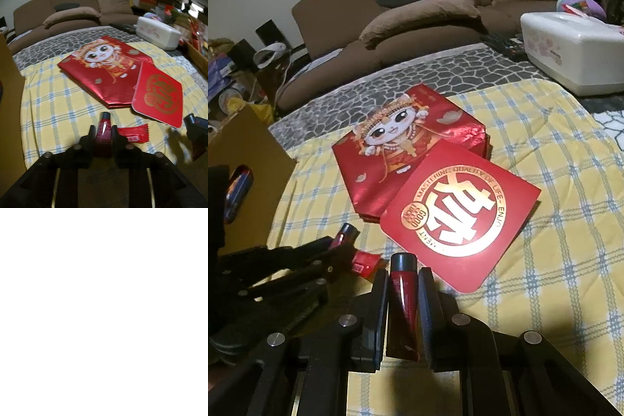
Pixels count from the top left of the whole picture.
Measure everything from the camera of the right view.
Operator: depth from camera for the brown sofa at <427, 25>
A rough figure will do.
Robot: ~0.74 m
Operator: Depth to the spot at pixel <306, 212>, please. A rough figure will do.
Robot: ~0.26 m
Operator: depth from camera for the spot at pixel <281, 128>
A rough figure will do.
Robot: ~0.52 m
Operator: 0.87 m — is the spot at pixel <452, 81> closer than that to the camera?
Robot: yes
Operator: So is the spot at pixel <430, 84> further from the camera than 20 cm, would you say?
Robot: yes
